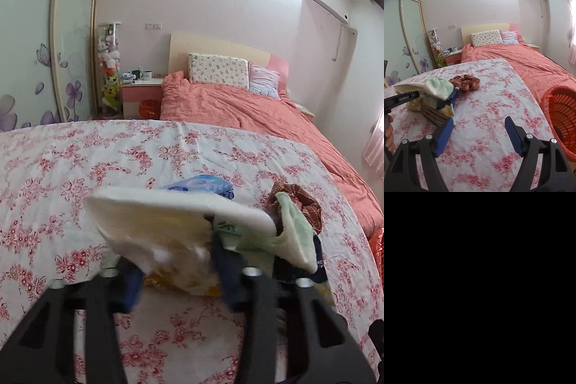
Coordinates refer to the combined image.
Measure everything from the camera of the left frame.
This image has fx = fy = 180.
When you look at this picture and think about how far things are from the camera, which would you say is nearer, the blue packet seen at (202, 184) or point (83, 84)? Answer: blue packet seen at (202, 184)
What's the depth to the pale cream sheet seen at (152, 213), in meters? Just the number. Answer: 0.088
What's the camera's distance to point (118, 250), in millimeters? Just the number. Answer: 84
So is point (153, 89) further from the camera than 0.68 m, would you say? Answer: yes
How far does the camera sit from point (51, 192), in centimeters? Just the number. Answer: 18.4
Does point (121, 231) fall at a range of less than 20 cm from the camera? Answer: yes
